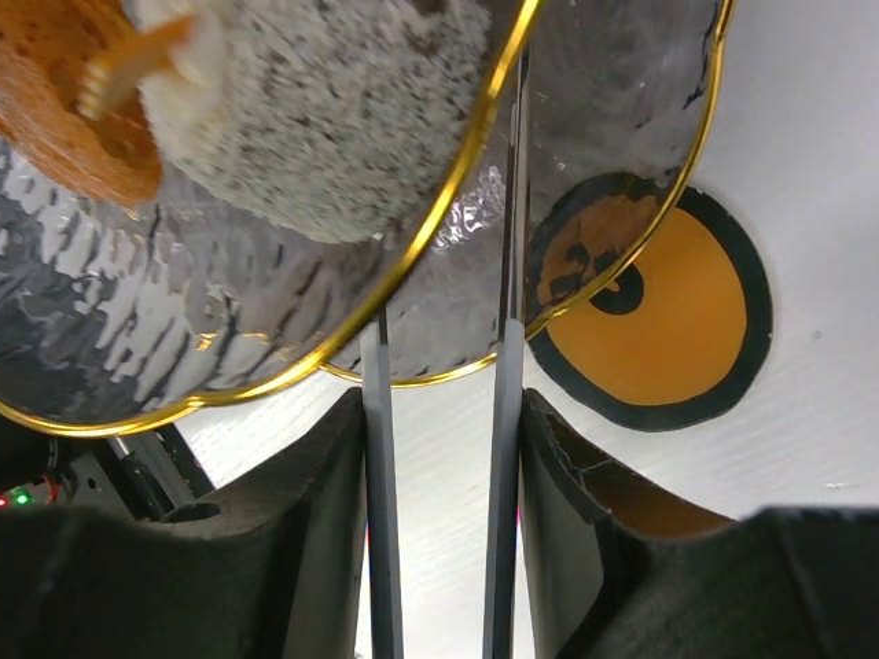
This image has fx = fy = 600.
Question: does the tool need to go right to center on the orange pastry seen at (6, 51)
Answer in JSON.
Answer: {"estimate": false}

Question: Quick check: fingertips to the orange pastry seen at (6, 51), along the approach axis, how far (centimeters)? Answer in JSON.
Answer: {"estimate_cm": 3.2}

